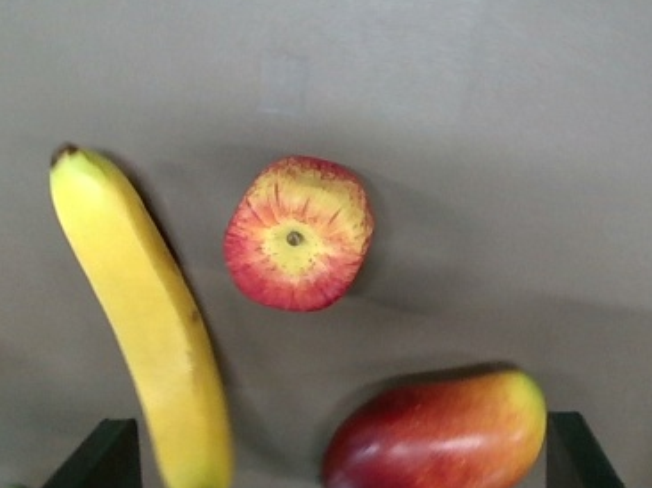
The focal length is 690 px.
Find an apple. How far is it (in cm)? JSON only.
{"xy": [300, 232], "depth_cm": 31.2}
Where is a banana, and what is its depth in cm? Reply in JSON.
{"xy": [125, 259], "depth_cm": 33.6}
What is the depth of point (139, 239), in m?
0.337
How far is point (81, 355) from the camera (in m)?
0.382
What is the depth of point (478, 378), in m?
0.363
